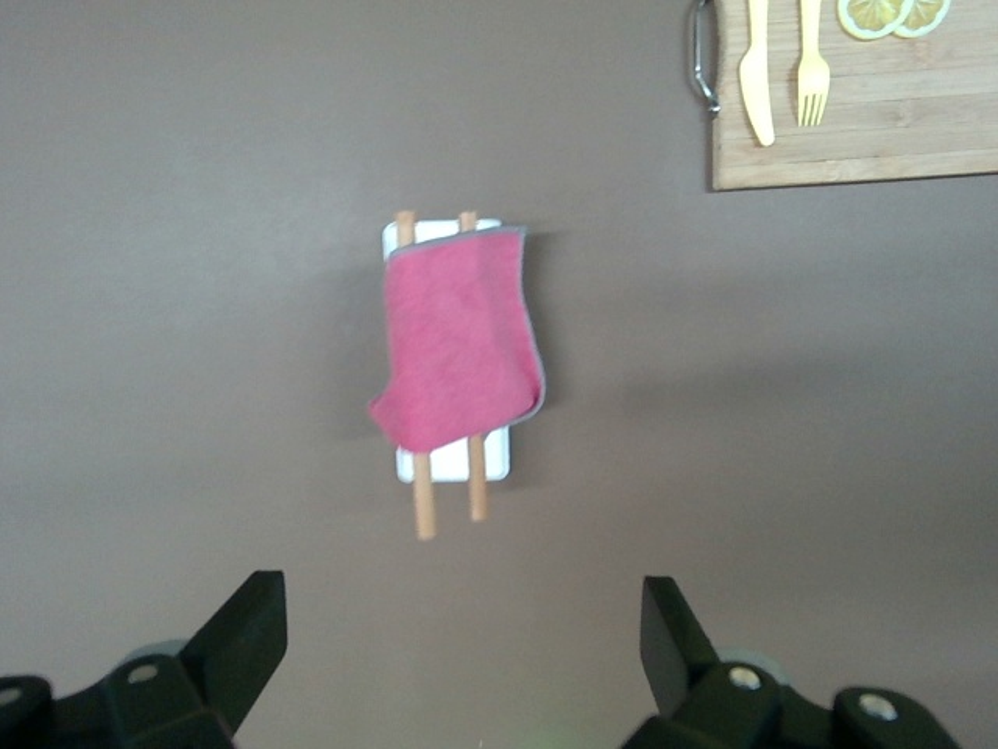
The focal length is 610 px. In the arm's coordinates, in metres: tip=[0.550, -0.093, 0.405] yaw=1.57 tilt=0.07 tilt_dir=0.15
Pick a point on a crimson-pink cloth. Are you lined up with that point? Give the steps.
Crimson-pink cloth: pixel (462, 350)
Going straight down, the gripper lands at: (485, 399)
Offset right in the image ~ -0.016 m
Offset up in the image ~ 0.039 m
Image right, in the arm's axes = (cos(yaw), sin(yaw)) = (cos(1.57), sin(1.57)) = (0.001, 1.000)
Image up, in the arm's axes = (-sin(yaw), cos(yaw)) = (-1.000, 0.001)
Move = offset right * image right + offset up * image up = -0.016 * (0.001, 1.000) + 0.039 * (-1.000, 0.001) = (-0.039, -0.016) m
Goal = tip + move = (0.550, -0.093) + (-0.039, -0.016) = (0.511, -0.109) m
Length of the move = sqrt((-0.039)**2 + (-0.016)**2) = 0.042 m
Lined up (within 0.02 m)? 0.042 >= 0.02, so no
